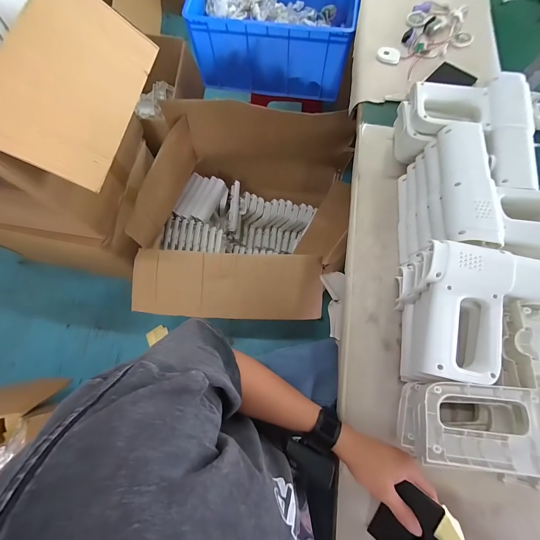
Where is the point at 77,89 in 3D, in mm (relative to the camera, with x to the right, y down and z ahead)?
(-388, -363, 521)

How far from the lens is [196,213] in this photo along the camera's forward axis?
1079 mm

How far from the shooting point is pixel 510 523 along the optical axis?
1.228 feet

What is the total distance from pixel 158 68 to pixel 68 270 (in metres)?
1.13

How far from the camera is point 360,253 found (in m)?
0.50

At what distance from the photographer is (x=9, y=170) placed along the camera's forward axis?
511 mm

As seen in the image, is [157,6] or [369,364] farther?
[157,6]

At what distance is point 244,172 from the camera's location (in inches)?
44.15

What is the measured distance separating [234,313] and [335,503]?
59.0 centimetres

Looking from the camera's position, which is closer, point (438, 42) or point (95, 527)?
point (95, 527)

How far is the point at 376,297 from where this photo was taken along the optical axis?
1.569 feet

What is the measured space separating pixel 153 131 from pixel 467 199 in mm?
1018

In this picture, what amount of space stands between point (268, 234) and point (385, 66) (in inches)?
30.29

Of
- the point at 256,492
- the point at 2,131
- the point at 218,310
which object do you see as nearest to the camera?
the point at 256,492

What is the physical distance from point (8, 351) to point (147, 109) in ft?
4.63

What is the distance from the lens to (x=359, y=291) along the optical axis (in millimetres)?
481

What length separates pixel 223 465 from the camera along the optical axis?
16.5 cm

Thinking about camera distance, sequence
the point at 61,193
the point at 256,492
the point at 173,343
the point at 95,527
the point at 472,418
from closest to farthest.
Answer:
the point at 95,527 → the point at 256,492 → the point at 173,343 → the point at 472,418 → the point at 61,193

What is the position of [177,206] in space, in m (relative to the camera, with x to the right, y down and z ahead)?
(-0.388, -0.268, 1.088)

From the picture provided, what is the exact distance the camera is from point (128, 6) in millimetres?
1201

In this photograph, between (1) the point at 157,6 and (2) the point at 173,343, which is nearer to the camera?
(2) the point at 173,343

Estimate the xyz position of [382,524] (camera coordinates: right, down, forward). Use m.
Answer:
(0.159, 0.358, 0.364)

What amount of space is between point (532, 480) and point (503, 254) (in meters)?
0.27
